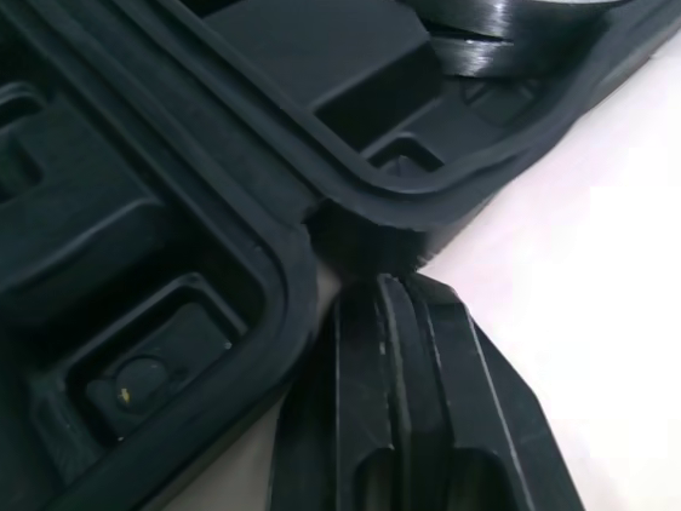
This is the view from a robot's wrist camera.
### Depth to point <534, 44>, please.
0.100 m.

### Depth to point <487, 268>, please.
0.102 m.

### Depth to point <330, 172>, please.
0.073 m.

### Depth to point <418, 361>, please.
0.064 m.

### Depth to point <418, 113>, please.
0.099 m.

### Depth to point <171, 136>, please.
0.077 m.

